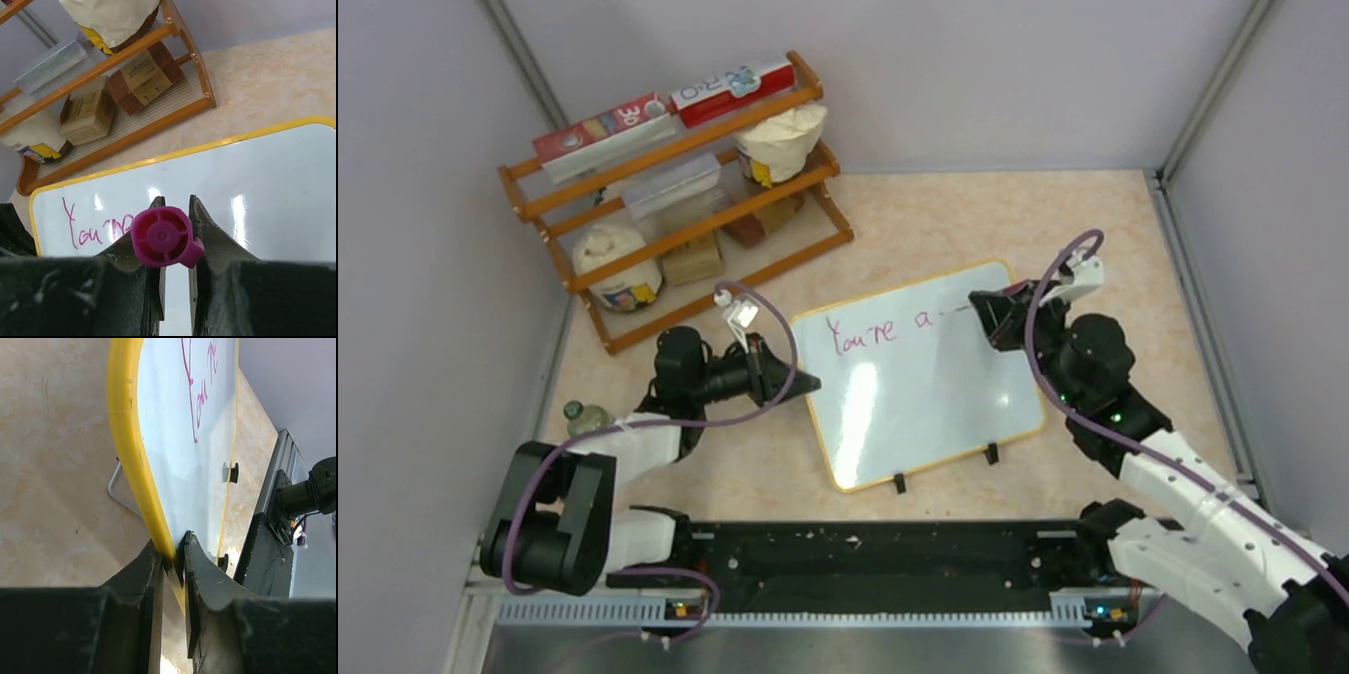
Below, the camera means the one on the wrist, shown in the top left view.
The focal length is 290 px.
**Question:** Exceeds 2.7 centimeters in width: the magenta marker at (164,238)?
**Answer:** nope

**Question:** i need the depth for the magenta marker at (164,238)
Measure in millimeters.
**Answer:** 76 millimeters

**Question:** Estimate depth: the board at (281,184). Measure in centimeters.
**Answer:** 21.4 centimeters

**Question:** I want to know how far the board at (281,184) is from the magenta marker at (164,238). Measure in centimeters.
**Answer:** 15.9 centimeters

